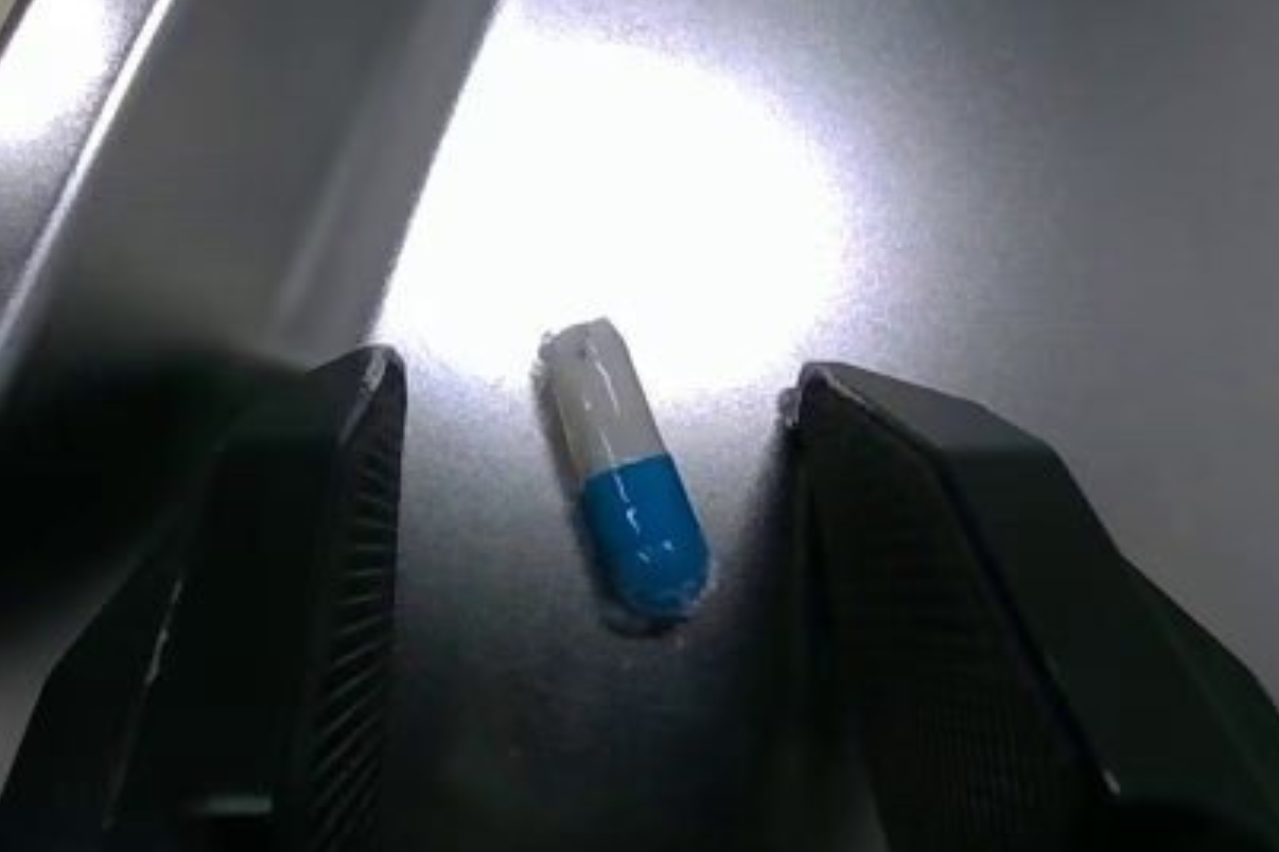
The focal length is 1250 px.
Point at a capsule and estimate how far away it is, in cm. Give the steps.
Position in the image: (647, 535)
Opposite edges: (576, 325), (673, 617)
Span in pixels = √((673 - 576)² + (617 - 325)²) = 308 px
Real span ≈ 2.6 cm
Distance = focal length × real span / span in pixels = 1250 × 2.6 / 308 = 10.6 cm
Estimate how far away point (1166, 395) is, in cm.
11.1
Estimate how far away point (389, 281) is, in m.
0.110
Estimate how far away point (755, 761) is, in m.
0.100
